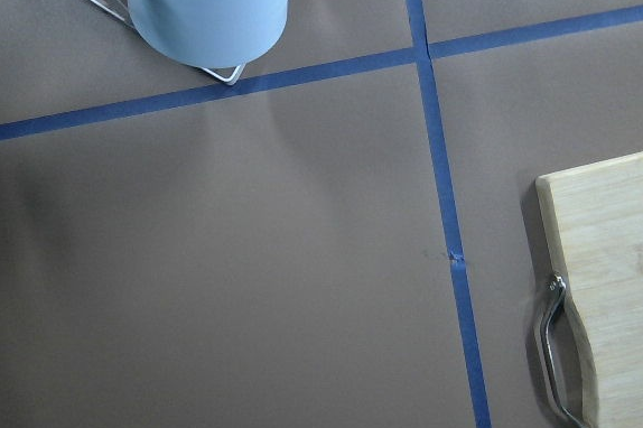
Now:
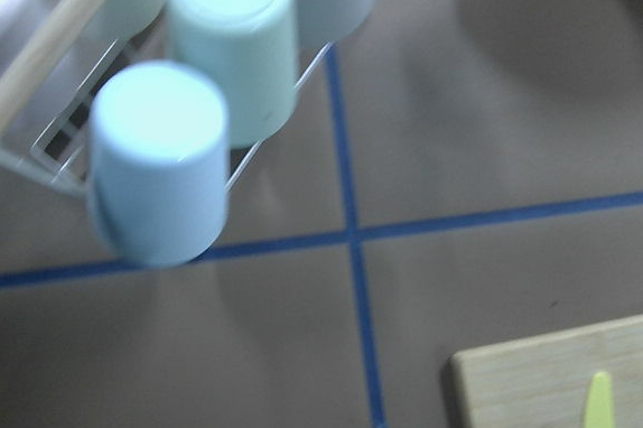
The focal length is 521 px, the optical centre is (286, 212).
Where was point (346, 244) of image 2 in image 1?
[415, 63]
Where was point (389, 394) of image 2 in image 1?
[466, 224]
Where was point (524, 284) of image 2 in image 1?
[618, 96]
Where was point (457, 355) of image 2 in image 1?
[543, 177]
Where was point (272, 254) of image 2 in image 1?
[332, 79]
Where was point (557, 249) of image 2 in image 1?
out of view
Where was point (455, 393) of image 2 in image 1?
[538, 219]
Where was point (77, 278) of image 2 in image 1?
[121, 117]
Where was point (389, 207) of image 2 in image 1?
[463, 17]
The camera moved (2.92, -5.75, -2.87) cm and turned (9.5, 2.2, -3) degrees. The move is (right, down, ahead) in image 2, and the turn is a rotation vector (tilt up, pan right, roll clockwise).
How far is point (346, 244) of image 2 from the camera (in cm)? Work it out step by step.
In image 1: (415, 63)
Lens distortion: small
Without the rotation = (415, 63) rotated by (-9.5, -2.2, 3) degrees = (395, 160)
Disparity in y = 160 − 244 = -84 px
Pixels from centre = 160 − 212 = -52 px
Depth = (focal length × move down − pixels from centre × move ahead) / disparity = (521 × (-5.75) − (-52) × (-2.87)) / (-84) = (-2995.75 − 149.24) / (-84) = -3144.99 / (-84) = 37.4 cm
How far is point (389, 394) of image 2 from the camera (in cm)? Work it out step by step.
In image 1: (466, 224)
Lens distortion: small
Without the rotation = (466, 224) rotated by (-9.5, -2.2, 3) degrees = (444, 320)
Disparity in y = 320 − 394 = -74 px
Pixels from centre = 320 − 212 = 108 px
Depth = (focal length × move down − pixels from centre × move ahead) / disparity = (521 × (-5.75) − 108 × (-2.87)) / (-74) = (-2995.75 − (-309.96)) / (-74) = -2685.79 / (-74) = 36.3 cm
